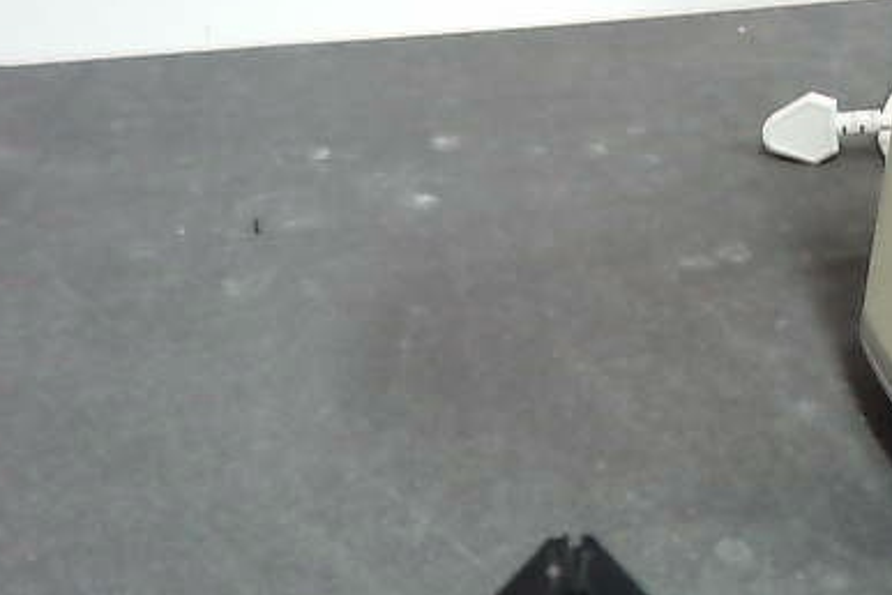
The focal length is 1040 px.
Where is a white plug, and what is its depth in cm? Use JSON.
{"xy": [807, 127], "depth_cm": 52.0}
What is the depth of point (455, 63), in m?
0.662
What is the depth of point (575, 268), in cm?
43.5
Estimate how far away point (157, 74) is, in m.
0.653
